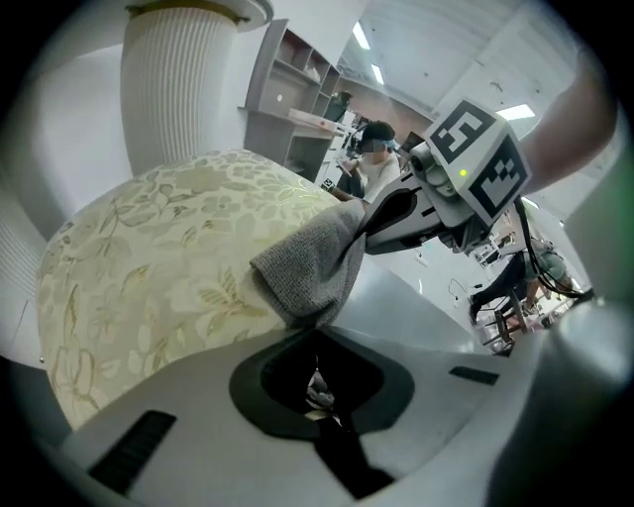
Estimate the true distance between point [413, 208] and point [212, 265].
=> roughly 18 cm
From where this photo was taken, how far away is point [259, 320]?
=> Somewhere near 8 cm.
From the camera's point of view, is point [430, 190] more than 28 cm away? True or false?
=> False
